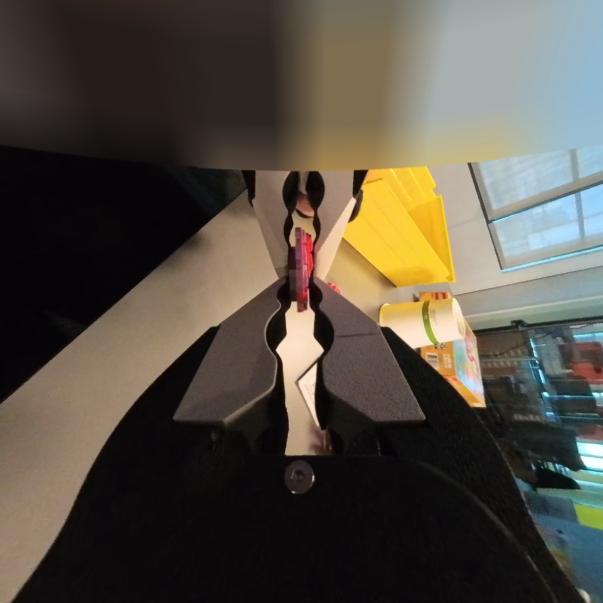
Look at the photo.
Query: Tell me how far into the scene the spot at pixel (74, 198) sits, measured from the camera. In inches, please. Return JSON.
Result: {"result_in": 7.5}
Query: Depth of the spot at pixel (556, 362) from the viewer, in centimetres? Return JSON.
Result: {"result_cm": 299.8}
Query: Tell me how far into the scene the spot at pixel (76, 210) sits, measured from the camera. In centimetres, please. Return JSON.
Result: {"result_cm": 19.0}
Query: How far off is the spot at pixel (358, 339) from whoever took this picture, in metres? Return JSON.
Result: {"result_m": 0.090}
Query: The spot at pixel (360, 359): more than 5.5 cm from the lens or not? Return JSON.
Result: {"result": true}
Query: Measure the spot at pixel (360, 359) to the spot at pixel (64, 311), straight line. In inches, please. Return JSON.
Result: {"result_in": 8.4}
